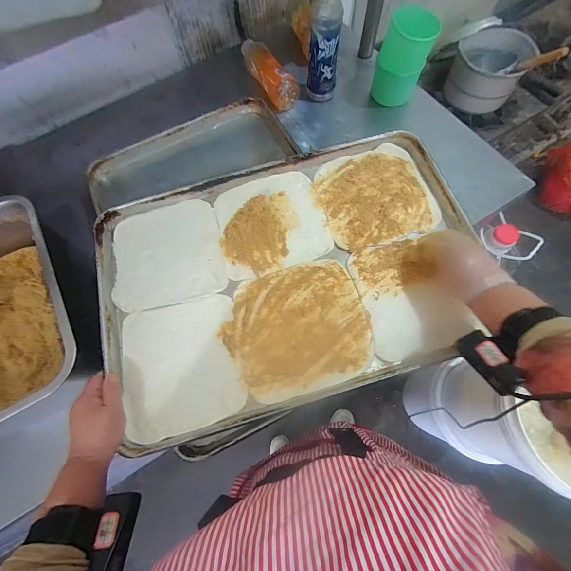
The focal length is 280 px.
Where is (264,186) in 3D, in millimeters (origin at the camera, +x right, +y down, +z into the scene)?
(-39, -185, 528)

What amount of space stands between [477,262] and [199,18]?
0.91 meters

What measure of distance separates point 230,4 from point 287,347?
0.90 metres

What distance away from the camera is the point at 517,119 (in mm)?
1175

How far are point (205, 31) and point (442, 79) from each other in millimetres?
1024

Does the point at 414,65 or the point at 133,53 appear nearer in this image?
the point at 414,65

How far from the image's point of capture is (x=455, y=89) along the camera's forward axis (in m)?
1.21

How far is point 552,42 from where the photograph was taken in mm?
1327

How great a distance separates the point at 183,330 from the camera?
0.44 metres

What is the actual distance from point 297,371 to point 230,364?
10.1 centimetres

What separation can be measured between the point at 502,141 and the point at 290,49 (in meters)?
0.98

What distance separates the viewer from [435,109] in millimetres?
687

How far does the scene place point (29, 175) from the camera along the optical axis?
0.72m

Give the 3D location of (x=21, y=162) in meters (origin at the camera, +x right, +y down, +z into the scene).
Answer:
(-0.663, -0.310, 0.715)

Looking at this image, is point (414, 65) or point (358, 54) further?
point (358, 54)

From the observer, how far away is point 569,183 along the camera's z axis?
4.270 feet

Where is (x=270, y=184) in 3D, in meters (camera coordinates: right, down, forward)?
(-0.028, -0.188, 0.529)

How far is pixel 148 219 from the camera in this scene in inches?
20.18

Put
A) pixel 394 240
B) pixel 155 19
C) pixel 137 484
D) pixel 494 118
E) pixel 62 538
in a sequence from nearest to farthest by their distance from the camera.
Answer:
pixel 62 538 < pixel 394 240 < pixel 155 19 < pixel 137 484 < pixel 494 118

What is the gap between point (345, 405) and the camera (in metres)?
1.15

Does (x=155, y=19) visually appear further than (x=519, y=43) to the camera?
No

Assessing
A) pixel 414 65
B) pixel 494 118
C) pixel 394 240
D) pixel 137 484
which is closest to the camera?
pixel 394 240

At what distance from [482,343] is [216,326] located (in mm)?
355
